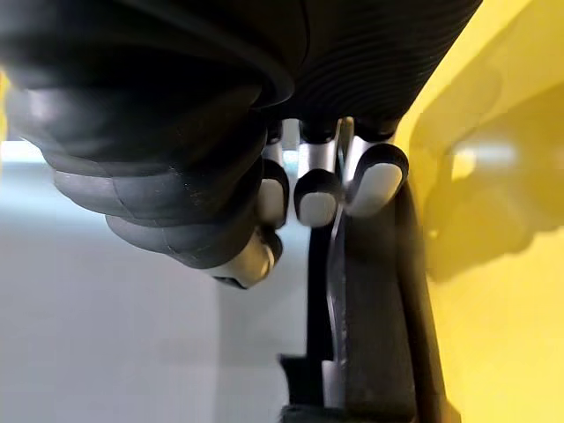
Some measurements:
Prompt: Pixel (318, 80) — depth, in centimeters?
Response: 7.2 cm

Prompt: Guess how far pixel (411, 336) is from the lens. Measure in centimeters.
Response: 16.0 cm

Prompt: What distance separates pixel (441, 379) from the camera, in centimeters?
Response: 11.8 cm

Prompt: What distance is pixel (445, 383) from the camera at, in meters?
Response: 0.116 m

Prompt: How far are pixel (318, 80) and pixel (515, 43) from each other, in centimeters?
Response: 8.5 cm

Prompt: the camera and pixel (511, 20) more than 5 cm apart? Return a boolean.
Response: True

